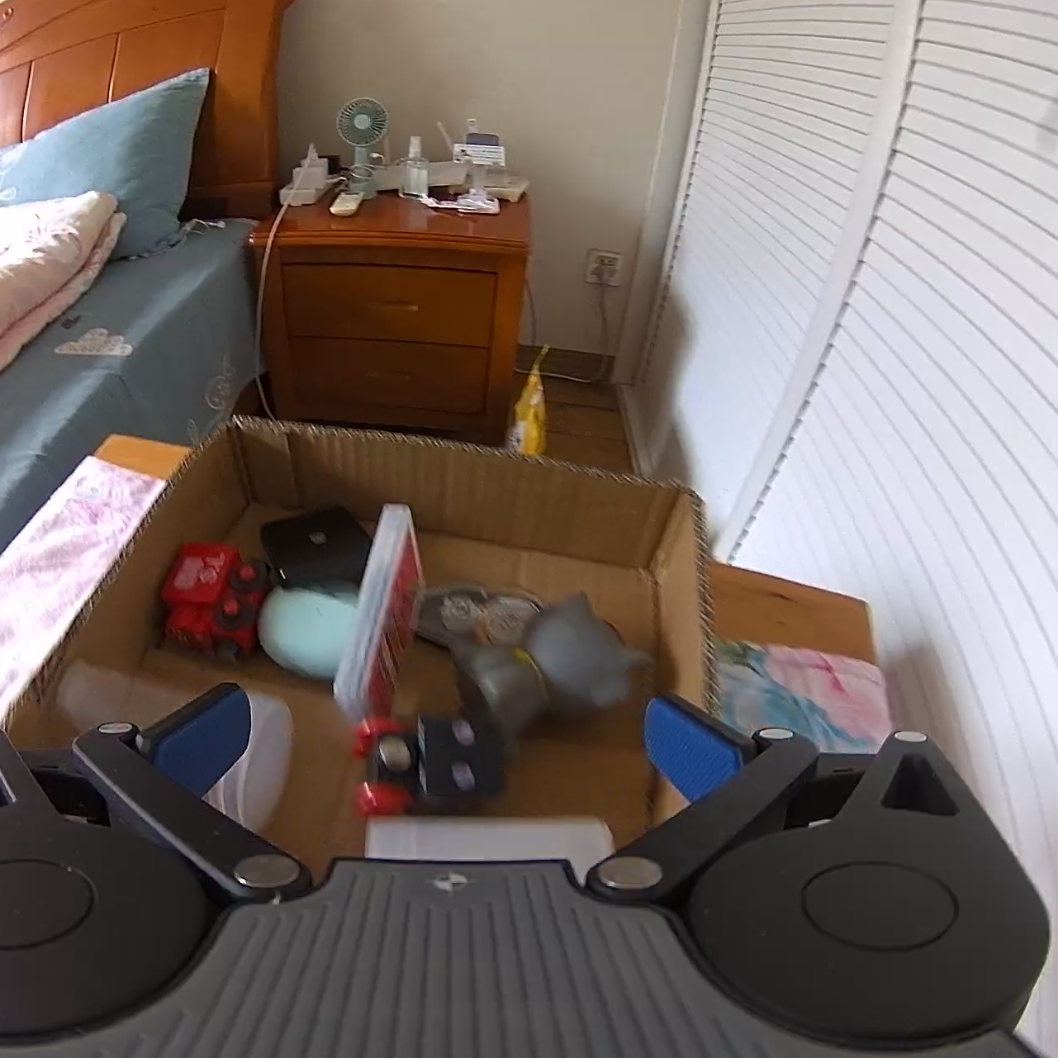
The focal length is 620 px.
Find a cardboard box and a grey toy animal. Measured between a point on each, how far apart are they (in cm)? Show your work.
Cardboard box: pixel (551, 530), depth ≈ 32.5 cm
Grey toy animal: pixel (569, 664), depth ≈ 23.7 cm
Offset in the image plane ≈ 5.6 cm
Depth offset = 32.5 − 23.7 = 8.8 cm
Total distance = √(offset in the image plane² + depth offset²) = √(5.6² + 8.8²) = 10.4 cm
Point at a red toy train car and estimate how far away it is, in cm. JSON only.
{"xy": [215, 590], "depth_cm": 26.9}
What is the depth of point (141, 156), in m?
0.827
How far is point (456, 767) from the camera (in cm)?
19.5
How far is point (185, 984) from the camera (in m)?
0.040
